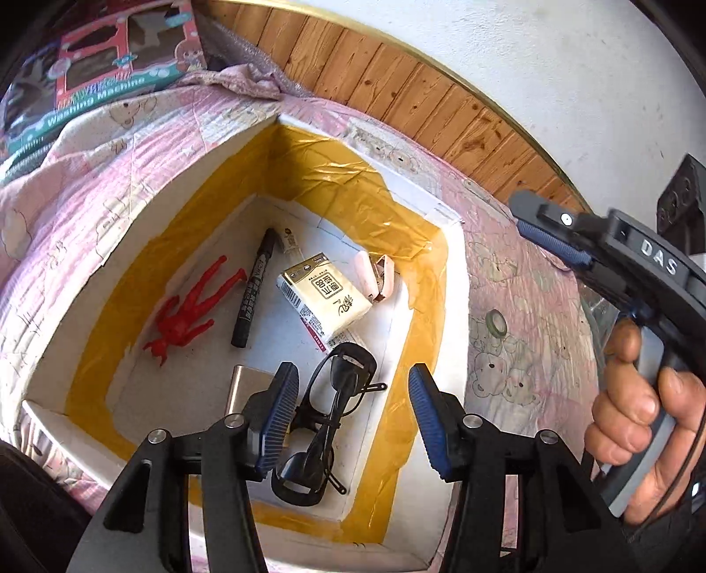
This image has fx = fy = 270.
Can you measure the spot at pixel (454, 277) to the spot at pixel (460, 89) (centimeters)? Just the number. 52.7
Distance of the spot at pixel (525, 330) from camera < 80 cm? yes
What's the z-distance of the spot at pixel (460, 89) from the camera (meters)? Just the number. 0.442
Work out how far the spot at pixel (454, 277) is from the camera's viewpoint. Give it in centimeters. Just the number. 22.5
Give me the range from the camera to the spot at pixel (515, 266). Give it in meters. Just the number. 0.541
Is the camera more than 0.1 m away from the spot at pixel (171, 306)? yes
